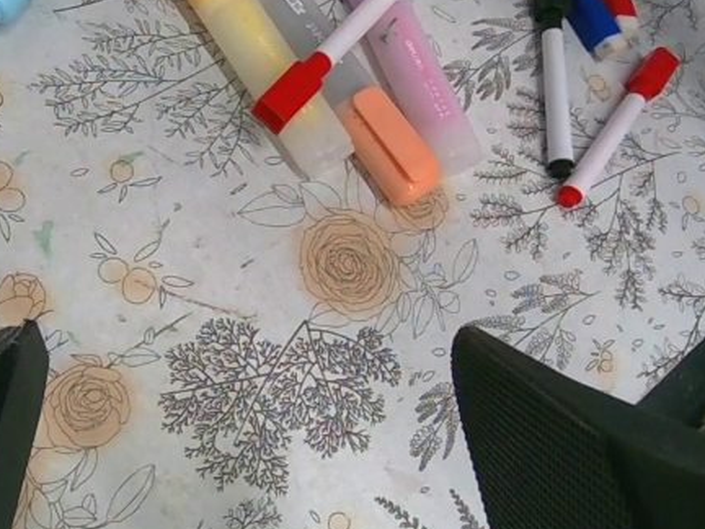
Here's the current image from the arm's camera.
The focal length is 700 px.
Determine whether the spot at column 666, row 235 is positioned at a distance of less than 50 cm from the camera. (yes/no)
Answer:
yes
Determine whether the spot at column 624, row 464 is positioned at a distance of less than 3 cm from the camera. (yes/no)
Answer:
no
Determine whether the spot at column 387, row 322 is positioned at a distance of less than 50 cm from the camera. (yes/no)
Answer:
yes
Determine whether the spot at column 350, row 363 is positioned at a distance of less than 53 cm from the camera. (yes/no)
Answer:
yes
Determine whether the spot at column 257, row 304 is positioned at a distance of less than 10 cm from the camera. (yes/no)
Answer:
no
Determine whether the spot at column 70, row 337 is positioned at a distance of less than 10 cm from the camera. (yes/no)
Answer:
no
